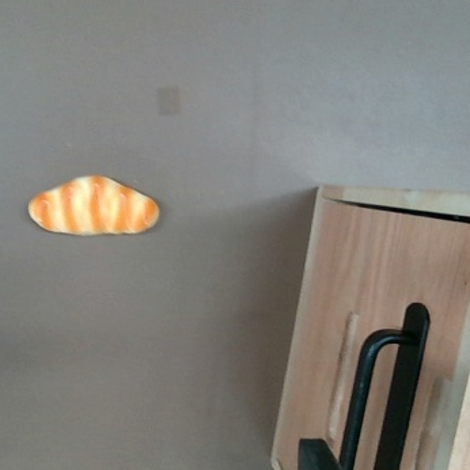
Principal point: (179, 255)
**Question:** What are the camera-frame x, y, z coordinates of the striped orange bread roll, in inches? The axes are x right, y up, z backward.
**Answer:** (-3.6, 2.1, -21.6)

**Question:** Express the location of the long black slot handle relative to the camera as a 3D vector in inches, with the axes being x right, y up, z backward.
**Answer:** (6.1, -2.1, -13.7)

